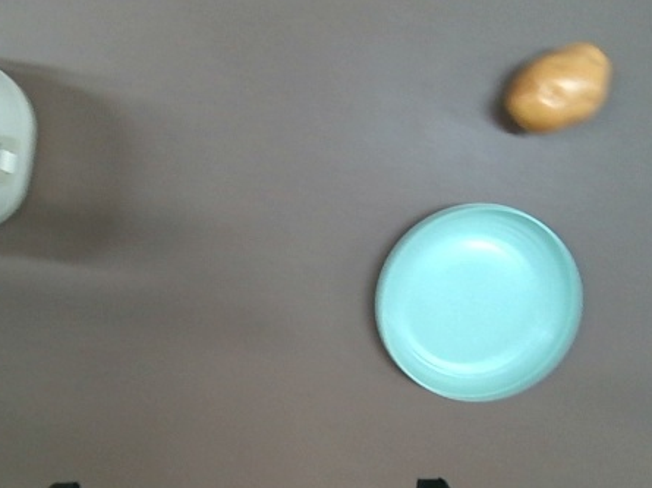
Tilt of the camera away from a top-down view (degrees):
8
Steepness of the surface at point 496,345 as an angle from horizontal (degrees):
1
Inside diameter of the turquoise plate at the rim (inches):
7.3
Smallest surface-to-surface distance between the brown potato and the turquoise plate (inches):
2.8
